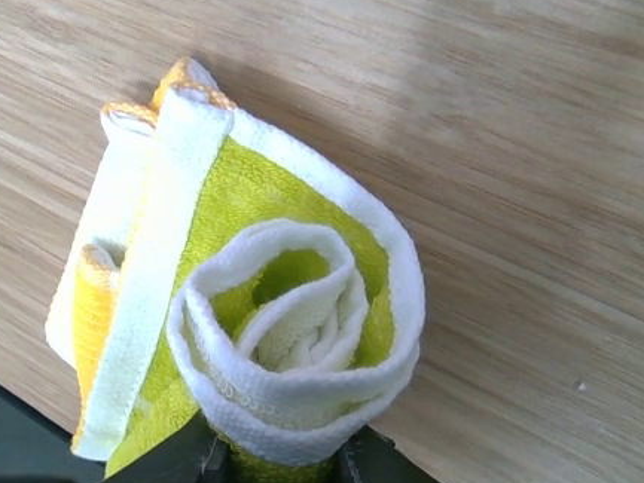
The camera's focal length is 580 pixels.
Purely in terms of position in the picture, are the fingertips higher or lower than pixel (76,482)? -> Higher
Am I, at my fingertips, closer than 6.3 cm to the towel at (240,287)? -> Yes
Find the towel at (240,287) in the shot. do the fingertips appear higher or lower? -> Lower
